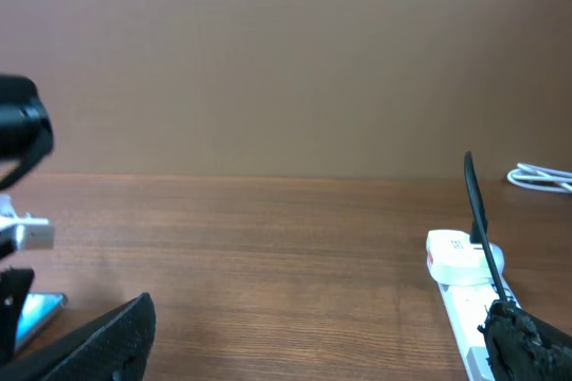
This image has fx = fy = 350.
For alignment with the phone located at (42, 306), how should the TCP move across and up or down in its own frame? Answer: It's 10.7 inches to the left and 6.7 inches down.
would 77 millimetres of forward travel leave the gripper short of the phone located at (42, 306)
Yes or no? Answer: yes
